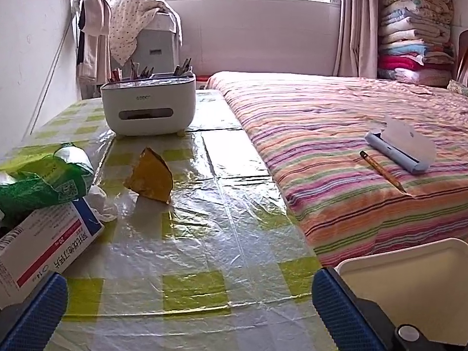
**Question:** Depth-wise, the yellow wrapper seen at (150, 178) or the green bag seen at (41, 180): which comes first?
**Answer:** The green bag.

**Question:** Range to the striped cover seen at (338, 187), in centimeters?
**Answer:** 41.3 cm.

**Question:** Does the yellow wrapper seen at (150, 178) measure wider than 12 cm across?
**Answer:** No.

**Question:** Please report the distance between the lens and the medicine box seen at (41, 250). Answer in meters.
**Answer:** 0.248 m.

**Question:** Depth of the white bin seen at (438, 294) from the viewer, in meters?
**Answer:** 0.277 m.

